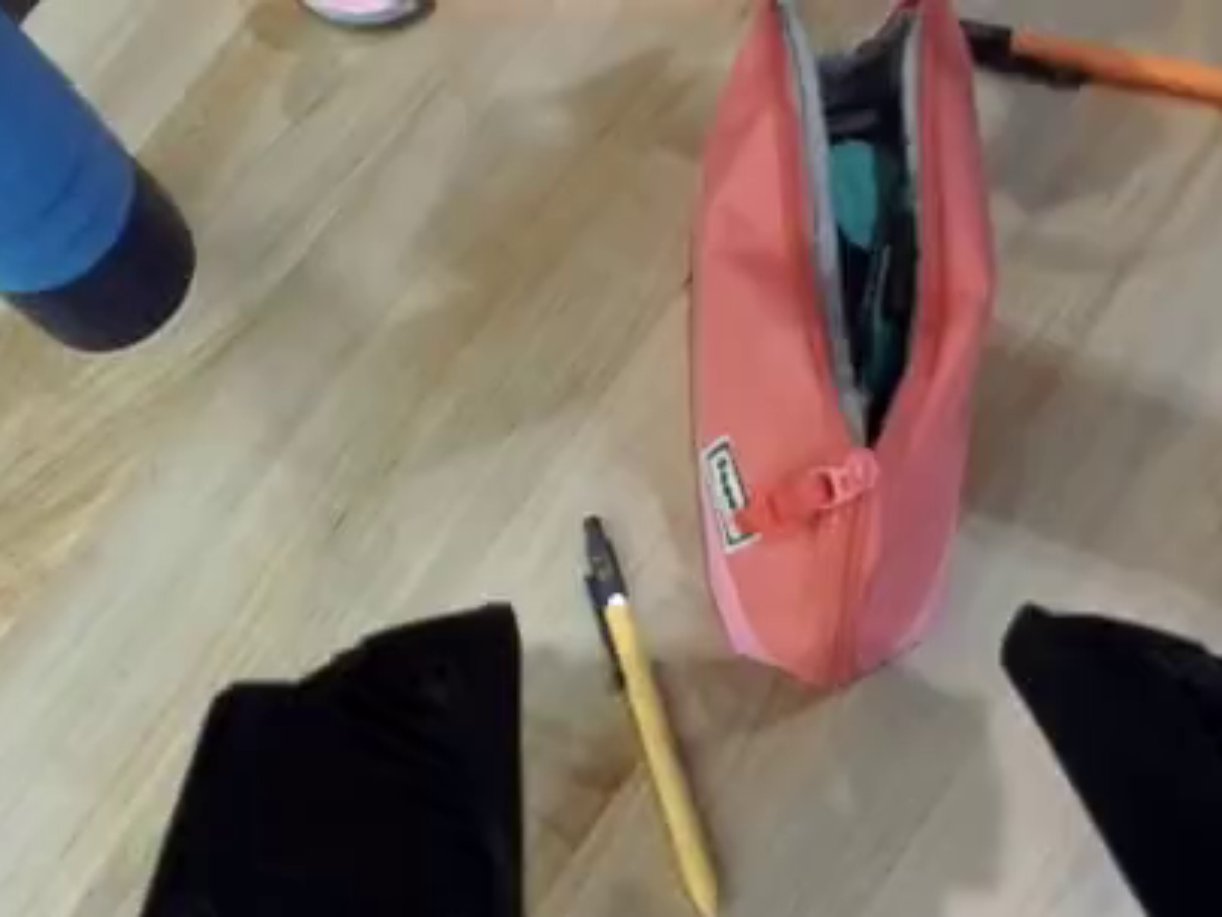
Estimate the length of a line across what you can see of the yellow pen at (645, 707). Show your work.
Actual span ≈ 14.5 cm
Opposite edges: (585, 522), (713, 914)
Apparent span = √((713 - 585)² + (914 - 522)²) = 412 px
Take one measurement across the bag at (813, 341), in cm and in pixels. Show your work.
Actual span ≈ 9.1 cm
Opposite edges: (694, 341), (981, 341)
Apparent span = 981 - 694 = 287 px
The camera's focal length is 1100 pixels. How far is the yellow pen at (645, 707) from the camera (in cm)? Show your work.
Depth = focal length · actual span / apparent span = 1100 · 14.5 / 412 = 38.7 cm
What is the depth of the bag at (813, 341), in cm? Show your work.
Depth = focal length · actual span / apparent span = 1100 · 9.1 / 287 = 34.9 cm
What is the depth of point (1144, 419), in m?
0.40
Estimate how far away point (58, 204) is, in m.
0.37
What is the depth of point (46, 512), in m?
0.44
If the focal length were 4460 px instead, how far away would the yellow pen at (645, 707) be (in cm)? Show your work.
Depth = focal length · actual span / apparent span = 4460 · 14.5 / 412 = 157.0 cm
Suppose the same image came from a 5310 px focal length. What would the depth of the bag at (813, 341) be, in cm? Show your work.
Depth = focal length · actual span / apparent span = 5310 · 9.1 / 287 = 168.4 cm
